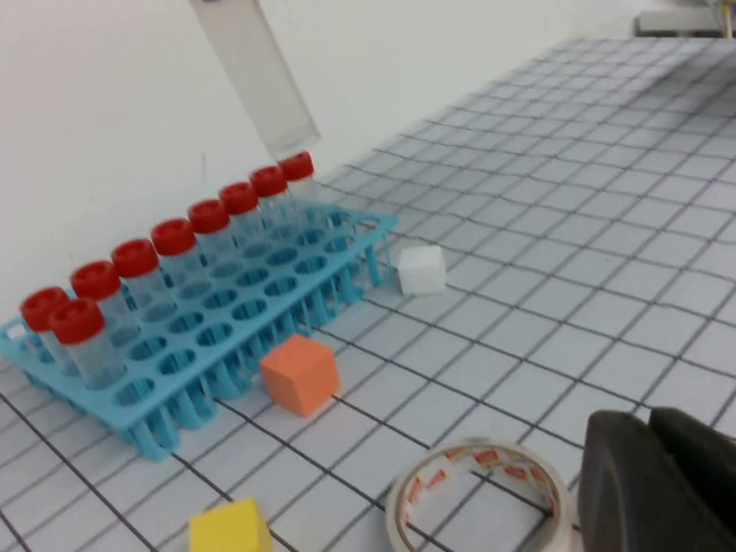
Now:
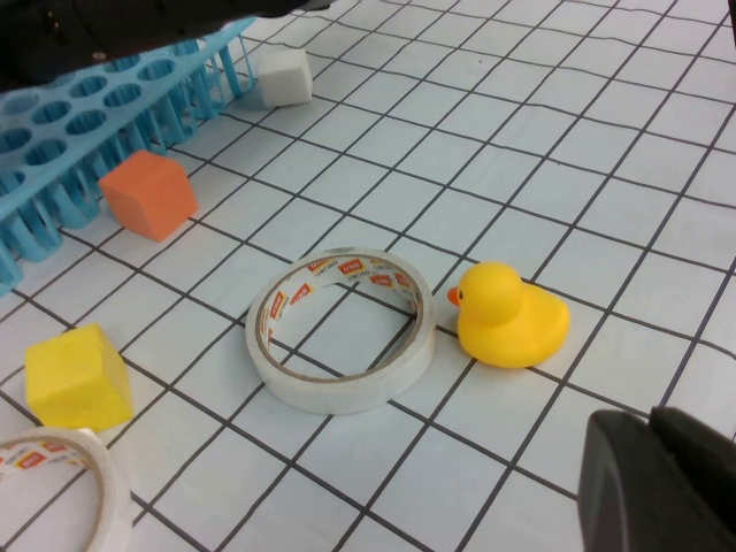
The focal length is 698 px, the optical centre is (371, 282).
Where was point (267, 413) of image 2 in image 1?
out of view
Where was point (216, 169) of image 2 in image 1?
[357, 351]
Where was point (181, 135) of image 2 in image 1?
[325, 317]
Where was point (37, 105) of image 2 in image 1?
[209, 291]
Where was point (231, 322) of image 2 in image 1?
[370, 503]
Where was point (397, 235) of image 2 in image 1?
[530, 426]
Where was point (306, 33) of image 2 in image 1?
[440, 229]
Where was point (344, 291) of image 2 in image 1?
[478, 480]
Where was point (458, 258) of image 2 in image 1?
hidden
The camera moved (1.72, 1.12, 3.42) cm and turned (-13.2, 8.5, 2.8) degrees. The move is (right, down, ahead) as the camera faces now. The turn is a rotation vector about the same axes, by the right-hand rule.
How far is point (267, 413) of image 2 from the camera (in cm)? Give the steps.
Match in image 1: out of view, so can't triangulate
Estimated depth ≈ 32.2 cm
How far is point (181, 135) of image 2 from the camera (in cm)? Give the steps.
Match in image 1: (325, 317)
Lens distortion: small
Corrected for the turn = (325, 317) rotated by (13.2, -8.5, -2.8) degrees = (215, 158)
Shift in x = 215 - 181 = 34 px
Pixels from centre = 215 - 371 = -156 px
Depth = (focal length · move right - pixels from centre · move ahead) / shift = (698 · 1.72 - (-156) · 3.42) / 34 = (1200.56 - (-533.52)) / 34 = 1734.08 / 34 = 51.0 cm
